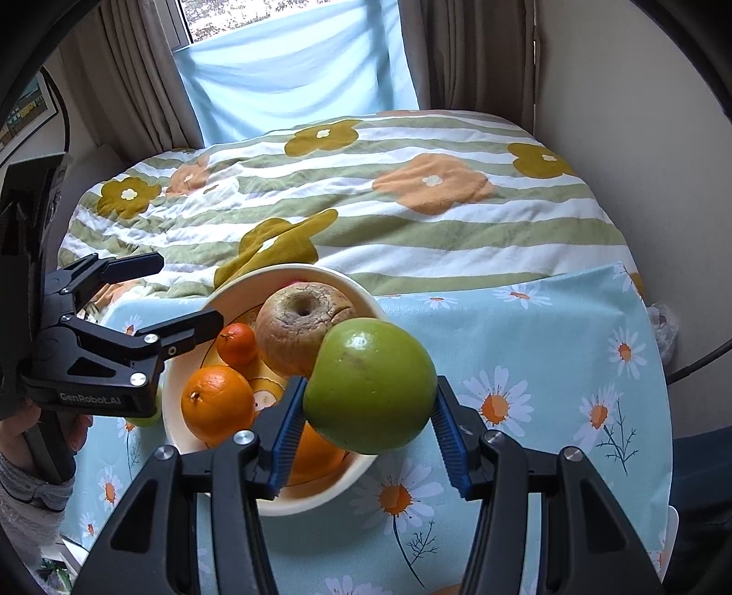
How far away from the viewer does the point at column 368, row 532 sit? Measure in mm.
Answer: 151 mm
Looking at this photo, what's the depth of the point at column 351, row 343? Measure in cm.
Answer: 9.5 cm
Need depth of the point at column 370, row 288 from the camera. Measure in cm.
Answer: 48.7 cm
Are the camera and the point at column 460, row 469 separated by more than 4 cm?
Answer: yes
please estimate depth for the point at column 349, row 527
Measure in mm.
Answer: 154 mm
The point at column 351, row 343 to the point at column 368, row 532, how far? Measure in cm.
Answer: 15.2 cm
